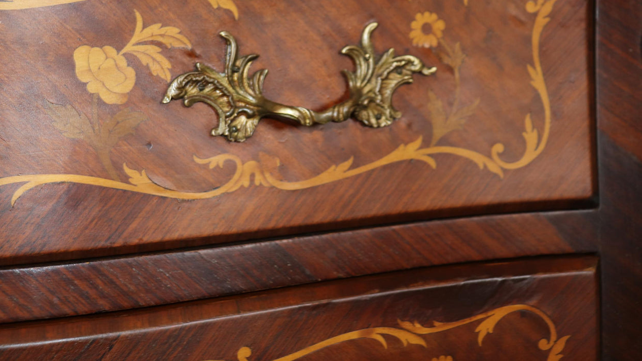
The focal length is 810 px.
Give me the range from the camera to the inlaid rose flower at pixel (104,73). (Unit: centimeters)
~43.8 centimeters
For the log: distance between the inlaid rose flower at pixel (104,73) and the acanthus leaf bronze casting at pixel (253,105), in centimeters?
~8.3 centimeters
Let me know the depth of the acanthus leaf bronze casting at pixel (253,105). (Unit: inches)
~17.8 inches
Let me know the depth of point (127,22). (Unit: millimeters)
~441 millimeters
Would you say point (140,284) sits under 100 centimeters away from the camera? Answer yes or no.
yes
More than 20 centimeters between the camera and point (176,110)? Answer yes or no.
yes
